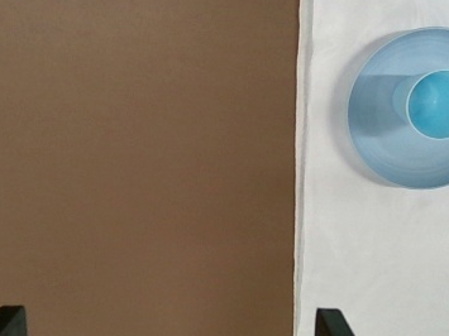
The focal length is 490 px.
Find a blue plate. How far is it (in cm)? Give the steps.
Position in the image: (412, 159)
Edge pixels: (429, 28), (429, 187)
Span in the image = 187 - 28 = 159 px
Actual span ~ 19.7 cm
Distance = focal length * actual span / span in the image = 490 * 19.7 / 159 = 60.7 cm
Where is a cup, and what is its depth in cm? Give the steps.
Position in the image: (438, 101)
Edge pixels: (435, 71), (435, 139)
Span in the image = 139 - 71 = 68 px
Actual span ~ 7.9 cm
Distance = focal length * actual span / span in the image = 490 * 7.9 / 68 = 56.9 cm
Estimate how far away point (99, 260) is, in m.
0.678
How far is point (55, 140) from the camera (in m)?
0.646
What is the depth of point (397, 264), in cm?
65.5
